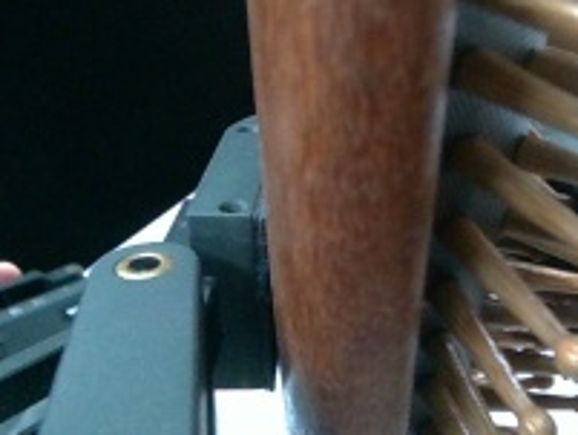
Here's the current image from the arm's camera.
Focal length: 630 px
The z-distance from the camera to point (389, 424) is 7.7 cm.
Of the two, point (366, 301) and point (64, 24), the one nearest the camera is point (366, 301).
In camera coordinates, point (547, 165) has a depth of 7.1 cm.
